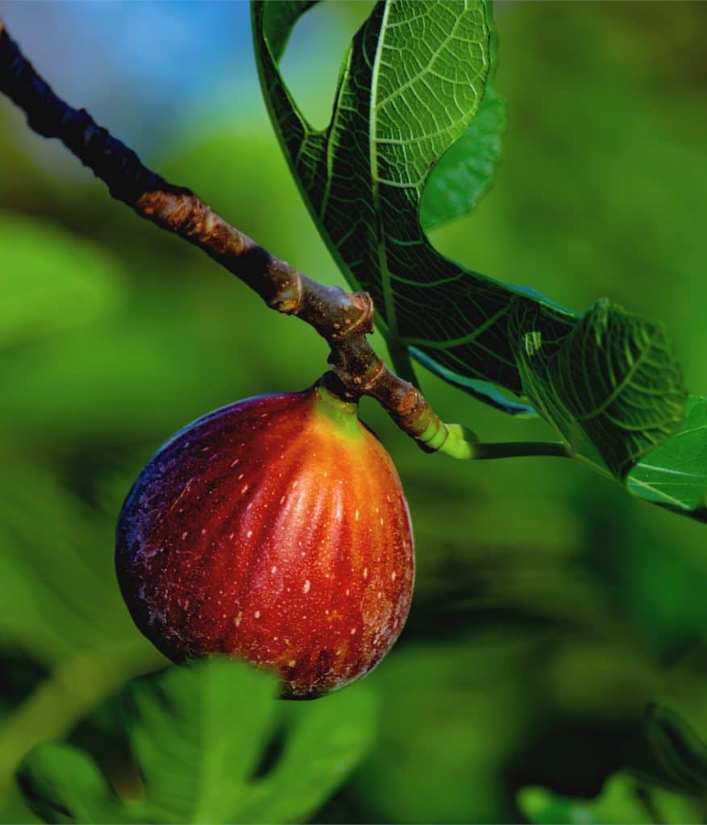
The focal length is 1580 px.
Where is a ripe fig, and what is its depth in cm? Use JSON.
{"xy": [272, 542], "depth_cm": 25.9}
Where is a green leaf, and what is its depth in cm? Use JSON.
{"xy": [601, 383], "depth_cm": 24.2}
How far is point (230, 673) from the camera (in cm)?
25.4
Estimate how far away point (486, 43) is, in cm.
25.3
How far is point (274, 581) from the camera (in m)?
0.256
